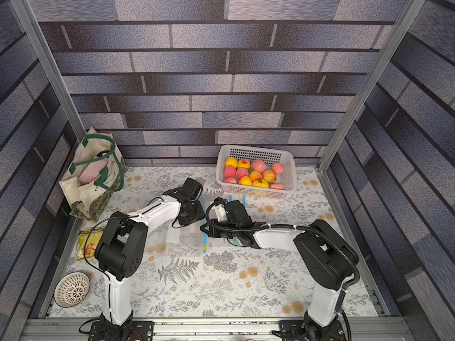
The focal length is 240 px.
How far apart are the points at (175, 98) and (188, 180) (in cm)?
40.7
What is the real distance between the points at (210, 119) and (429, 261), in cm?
89.9
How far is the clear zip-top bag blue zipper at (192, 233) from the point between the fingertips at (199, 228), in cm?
6.2
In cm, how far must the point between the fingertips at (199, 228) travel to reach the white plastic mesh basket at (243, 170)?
37.3
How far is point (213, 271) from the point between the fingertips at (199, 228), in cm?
16.8
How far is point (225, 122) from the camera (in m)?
1.08
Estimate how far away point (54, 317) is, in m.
0.79
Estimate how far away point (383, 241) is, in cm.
86.5
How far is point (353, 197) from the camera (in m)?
1.03
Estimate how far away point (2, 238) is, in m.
0.67
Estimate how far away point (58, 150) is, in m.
0.95
